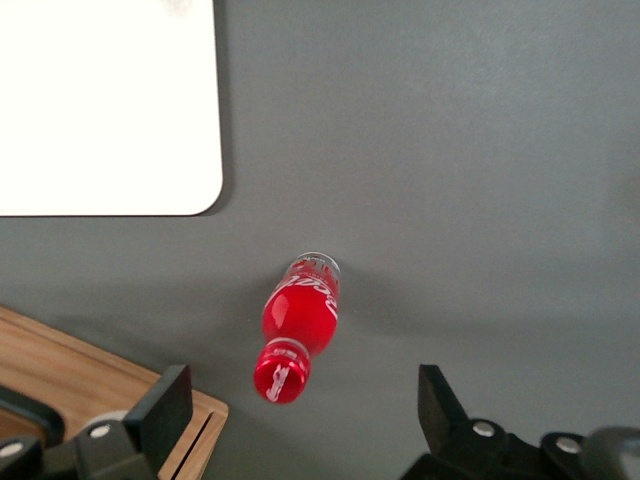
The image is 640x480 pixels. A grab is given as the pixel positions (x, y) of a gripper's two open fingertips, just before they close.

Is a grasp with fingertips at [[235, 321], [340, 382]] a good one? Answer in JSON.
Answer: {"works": true}

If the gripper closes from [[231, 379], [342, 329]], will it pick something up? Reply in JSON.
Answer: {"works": true}

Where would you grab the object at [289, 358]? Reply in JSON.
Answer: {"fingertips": [[244, 342], [328, 365]]}

